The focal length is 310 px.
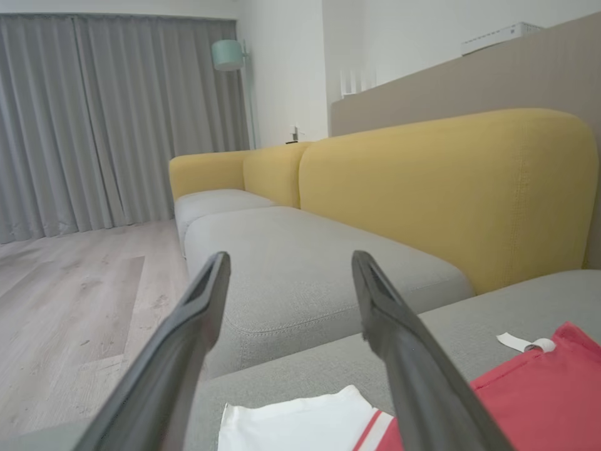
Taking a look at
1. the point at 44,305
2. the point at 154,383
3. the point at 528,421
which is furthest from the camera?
the point at 44,305

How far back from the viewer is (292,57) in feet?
7.224

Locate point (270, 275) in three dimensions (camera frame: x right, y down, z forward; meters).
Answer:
(-0.064, 0.108, 0.648)

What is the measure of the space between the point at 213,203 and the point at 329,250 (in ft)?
3.868

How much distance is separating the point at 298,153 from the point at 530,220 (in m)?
1.198

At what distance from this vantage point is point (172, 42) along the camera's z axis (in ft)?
10.356

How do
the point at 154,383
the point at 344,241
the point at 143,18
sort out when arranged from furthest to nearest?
the point at 143,18 > the point at 344,241 > the point at 154,383

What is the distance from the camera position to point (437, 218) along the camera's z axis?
804 millimetres

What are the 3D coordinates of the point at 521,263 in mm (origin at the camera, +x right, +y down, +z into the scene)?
(478, 82, 663)

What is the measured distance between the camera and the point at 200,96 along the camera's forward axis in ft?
10.999

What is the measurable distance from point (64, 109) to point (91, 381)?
304.9cm

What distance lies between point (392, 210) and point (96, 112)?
3252 mm

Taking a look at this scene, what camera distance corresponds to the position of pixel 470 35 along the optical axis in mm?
1255

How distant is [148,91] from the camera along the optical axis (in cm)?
313.7

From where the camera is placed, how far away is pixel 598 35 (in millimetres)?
689

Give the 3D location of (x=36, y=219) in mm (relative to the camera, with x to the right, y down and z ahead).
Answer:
(-2636, -64, 2894)

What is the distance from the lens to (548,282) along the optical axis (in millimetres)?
538

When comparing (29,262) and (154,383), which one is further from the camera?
(29,262)

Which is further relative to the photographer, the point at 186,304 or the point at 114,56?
the point at 114,56

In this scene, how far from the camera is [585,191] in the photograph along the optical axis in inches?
27.29

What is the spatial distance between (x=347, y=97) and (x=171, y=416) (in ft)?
5.932

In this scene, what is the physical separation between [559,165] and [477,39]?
1.869 feet

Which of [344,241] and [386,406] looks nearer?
[386,406]
